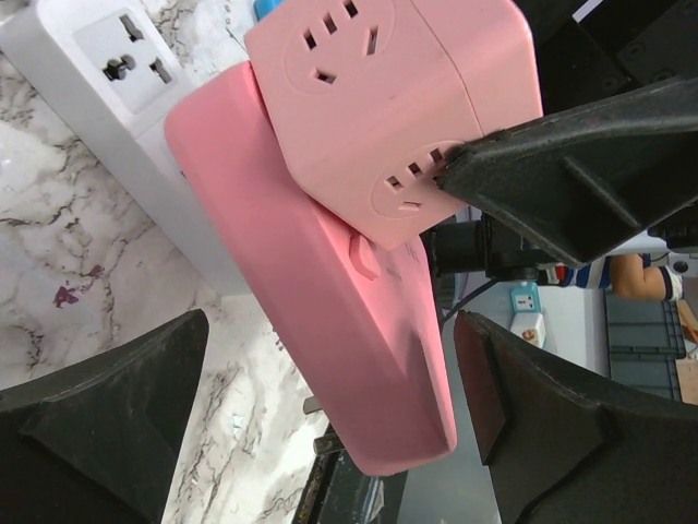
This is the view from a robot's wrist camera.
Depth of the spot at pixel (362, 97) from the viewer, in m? Around 0.095 m.
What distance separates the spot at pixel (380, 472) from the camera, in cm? Around 14.2 cm.
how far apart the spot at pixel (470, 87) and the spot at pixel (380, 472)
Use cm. Around 11.9 cm.
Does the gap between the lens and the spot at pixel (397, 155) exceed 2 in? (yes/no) Yes.
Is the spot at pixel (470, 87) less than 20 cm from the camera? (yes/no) Yes.
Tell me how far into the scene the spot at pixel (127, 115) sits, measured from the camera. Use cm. Around 17.9 cm.
